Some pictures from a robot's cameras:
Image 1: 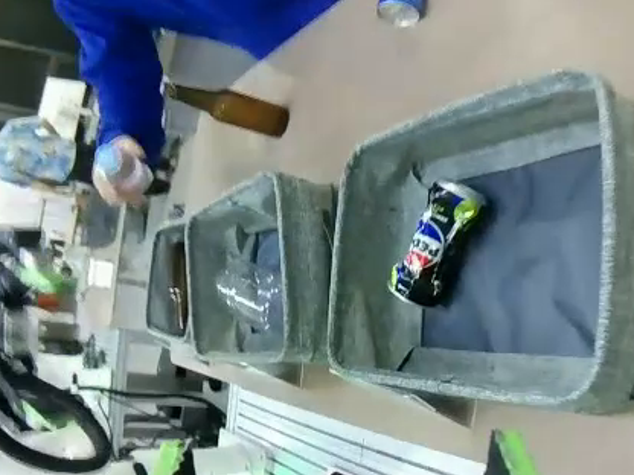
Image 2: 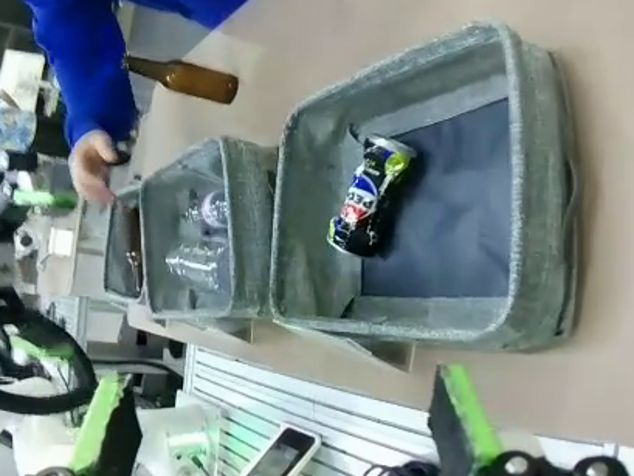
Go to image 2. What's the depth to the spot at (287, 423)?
866 millimetres
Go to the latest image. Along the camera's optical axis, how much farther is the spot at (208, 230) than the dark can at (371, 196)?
368 millimetres
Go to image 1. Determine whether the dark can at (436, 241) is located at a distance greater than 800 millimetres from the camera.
no
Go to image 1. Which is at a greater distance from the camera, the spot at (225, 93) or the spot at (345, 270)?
the spot at (225, 93)
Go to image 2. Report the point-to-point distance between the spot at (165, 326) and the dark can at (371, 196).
662 millimetres
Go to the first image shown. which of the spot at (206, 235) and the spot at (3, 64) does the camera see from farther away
the spot at (3, 64)
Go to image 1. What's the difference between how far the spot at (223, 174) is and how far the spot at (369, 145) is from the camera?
568 millimetres
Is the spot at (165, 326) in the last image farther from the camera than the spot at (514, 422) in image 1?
yes
